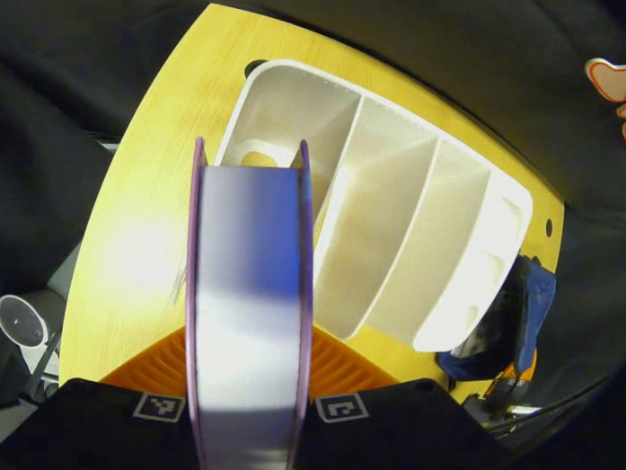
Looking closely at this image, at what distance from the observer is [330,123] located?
0.26 meters

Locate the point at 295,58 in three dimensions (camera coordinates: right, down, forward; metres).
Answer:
(-0.012, -0.304, 0.365)

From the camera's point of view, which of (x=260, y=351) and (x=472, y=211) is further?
(x=472, y=211)

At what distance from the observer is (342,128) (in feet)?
0.76

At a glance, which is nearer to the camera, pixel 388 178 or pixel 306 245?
pixel 306 245

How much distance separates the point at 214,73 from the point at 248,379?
41.1 centimetres

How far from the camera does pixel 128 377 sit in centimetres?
7.6

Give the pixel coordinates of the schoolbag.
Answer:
(524,308)

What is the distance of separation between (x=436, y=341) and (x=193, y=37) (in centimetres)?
58.4

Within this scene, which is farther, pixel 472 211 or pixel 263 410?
pixel 472 211

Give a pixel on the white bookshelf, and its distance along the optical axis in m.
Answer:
[394, 227], 0.280 m

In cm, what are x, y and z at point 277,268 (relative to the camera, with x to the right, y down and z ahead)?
(-1.1, 1.2, 9.2)

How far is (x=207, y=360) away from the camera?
8.0cm

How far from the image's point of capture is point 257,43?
0.34 m

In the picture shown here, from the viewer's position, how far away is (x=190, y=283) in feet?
0.27

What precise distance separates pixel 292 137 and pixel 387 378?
11.77 inches

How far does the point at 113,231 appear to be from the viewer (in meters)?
0.29

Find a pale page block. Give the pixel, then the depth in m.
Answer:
[250,308], 0.087 m

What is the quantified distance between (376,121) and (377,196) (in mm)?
109

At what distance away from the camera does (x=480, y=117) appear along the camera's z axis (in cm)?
48.2
